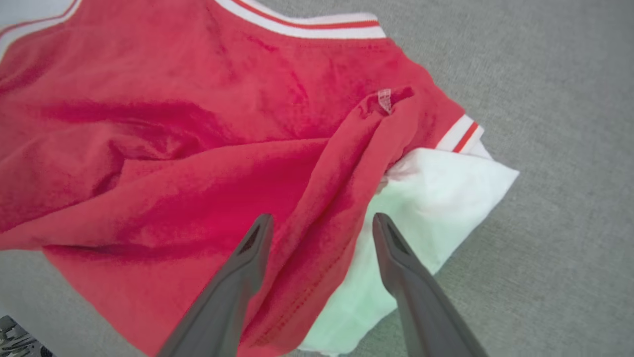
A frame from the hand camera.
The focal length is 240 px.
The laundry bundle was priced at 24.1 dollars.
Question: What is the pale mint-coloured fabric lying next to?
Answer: The red garment

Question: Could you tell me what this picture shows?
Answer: Two dark gripper fingers reach over a red garment with white and red striped trim and a pale mint-coloured cloth, all on a grey surface.

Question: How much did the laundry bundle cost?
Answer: The laundry bundle cost 24.1 dollars.

Question: When you look at this photo, can you tell me which of the two, point (x=113, y=215) or point (x=79, y=329), is positioned farther away from the camera that took it?
Answer: point (x=79, y=329)

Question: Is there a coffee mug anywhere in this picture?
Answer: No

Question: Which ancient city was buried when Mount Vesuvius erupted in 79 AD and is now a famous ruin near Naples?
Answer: Pompeii

